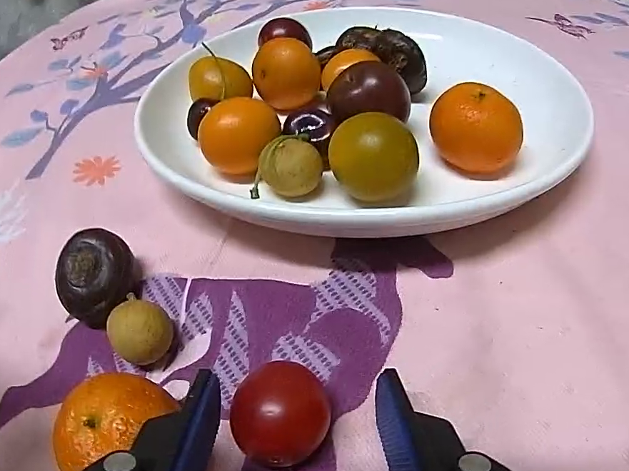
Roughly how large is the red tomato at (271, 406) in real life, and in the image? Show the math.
Physical span ≈ 2.9 cm
Edge pixels: (244, 378), (316, 451)
Span in pixels = √((316 - 244)² + (451 - 378)²) = 103 px
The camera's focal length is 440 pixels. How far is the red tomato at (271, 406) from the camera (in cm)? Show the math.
Depth = focal length · physical span / span in pixels = 440 · 2.9 / 103 = 12.4 cm
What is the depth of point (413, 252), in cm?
17.2
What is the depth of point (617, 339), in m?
0.130
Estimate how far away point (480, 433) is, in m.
0.122
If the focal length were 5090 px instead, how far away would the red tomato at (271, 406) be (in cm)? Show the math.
Depth = focal length · physical span / span in pixels = 5090 · 2.9 / 103 = 143.3 cm
